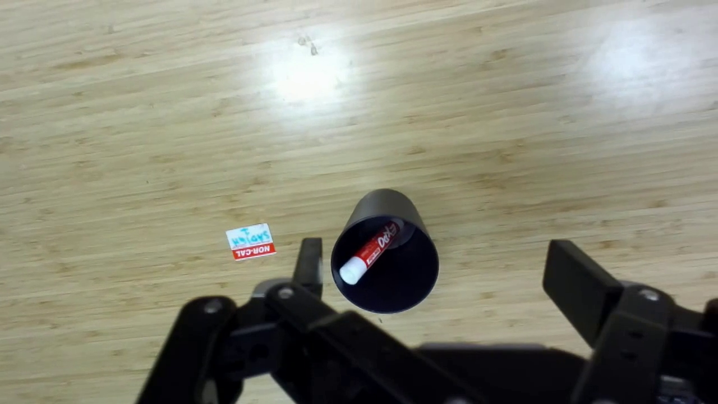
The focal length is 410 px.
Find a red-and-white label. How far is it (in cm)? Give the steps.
Position in the image: (251, 242)
Endpoints: (229, 246), (271, 238)
Apparent size = √((271 - 229)² + (246 - 238)²) = 43 px
Physical size ≈ 5.0 cm
Distance from the camera = focal length · physical size / apparent size = 410 · 5.0 / 43 = 47.7 cm
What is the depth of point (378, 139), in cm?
42.4
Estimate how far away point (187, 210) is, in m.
0.463
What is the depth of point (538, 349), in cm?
9.6
